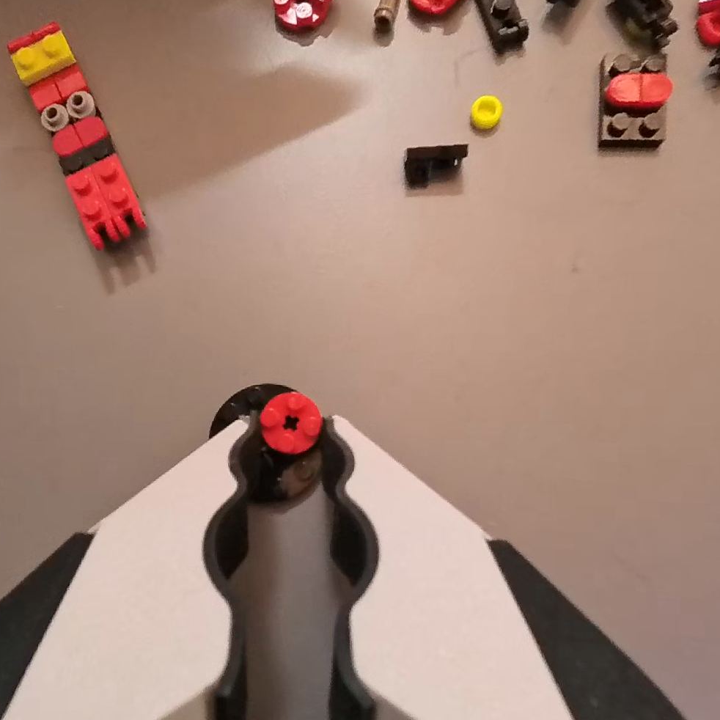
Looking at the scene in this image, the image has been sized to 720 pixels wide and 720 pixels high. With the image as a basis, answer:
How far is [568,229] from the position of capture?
178 mm

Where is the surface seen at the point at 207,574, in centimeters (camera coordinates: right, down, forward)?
(-2.2, 3.2, 8.0)

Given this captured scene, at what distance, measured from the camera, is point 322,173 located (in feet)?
0.59

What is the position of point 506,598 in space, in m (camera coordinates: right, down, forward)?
(0.020, 0.035, 0.081)

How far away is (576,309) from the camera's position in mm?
172

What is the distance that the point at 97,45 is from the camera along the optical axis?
18.9 cm

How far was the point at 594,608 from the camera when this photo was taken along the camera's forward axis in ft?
0.49

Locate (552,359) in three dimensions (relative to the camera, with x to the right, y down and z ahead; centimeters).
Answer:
(5.0, 0.3, 16.8)

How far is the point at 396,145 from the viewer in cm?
18.4

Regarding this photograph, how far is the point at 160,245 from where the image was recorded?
6.83 inches

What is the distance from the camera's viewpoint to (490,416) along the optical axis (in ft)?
0.54

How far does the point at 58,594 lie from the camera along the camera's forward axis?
0.07 meters
